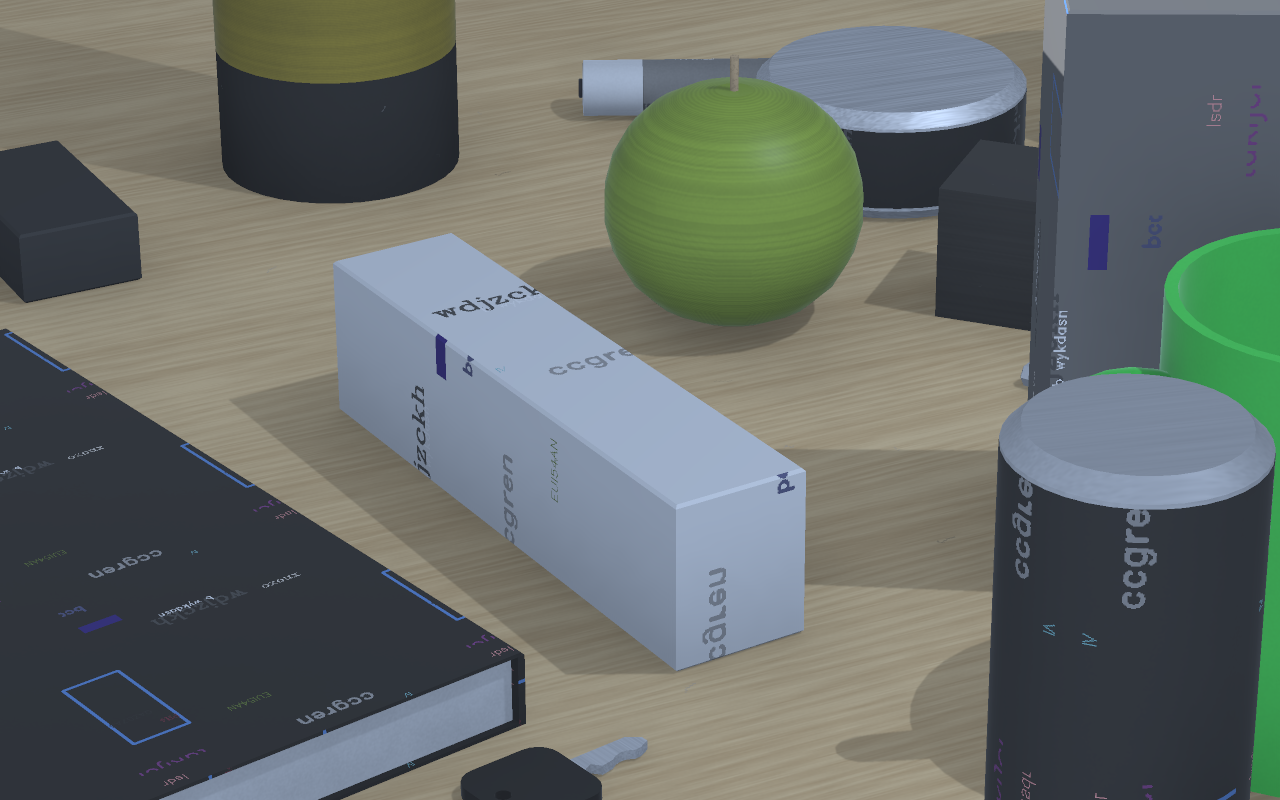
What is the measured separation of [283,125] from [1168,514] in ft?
1.697

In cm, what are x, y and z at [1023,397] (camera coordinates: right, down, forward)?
(10.7, -0.1, 104.2)

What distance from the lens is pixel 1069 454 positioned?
0.710 metres

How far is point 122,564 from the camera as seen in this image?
3.002 feet

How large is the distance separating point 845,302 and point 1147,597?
39.9 centimetres

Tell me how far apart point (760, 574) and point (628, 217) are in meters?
0.181

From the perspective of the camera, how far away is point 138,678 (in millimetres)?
865

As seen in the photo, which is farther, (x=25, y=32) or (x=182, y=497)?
(x=25, y=32)

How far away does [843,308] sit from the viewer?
3.598 ft

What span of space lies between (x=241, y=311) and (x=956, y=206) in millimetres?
211

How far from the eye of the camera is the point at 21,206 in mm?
1113

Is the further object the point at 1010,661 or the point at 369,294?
the point at 369,294

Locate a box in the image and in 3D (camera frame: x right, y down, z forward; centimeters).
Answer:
[574,449], at (-1.6, 1.2, 92.2)

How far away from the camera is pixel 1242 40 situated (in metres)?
0.875

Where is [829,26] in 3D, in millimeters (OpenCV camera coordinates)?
(66, -131, 1312)

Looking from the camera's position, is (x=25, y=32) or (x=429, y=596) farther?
(x=25, y=32)

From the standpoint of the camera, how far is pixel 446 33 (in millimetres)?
1173

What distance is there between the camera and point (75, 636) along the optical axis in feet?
2.896
